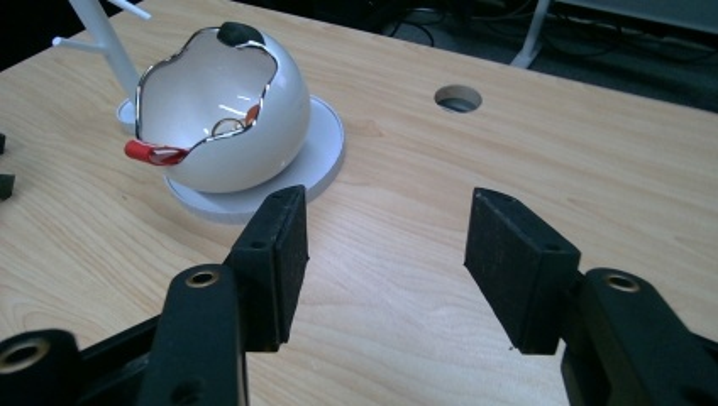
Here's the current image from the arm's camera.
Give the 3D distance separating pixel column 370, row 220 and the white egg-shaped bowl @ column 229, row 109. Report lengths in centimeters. 16.2 centimeters.
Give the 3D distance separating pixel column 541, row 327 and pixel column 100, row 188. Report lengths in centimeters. 38.1 centimeters.
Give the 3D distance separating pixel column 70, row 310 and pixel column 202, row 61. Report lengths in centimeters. 21.7 centimeters.
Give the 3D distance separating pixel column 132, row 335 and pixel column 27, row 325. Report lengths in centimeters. 27.8 centimeters.
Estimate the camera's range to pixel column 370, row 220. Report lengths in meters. 0.296 meters.
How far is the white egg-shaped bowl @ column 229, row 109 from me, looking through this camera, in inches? 12.9 inches.
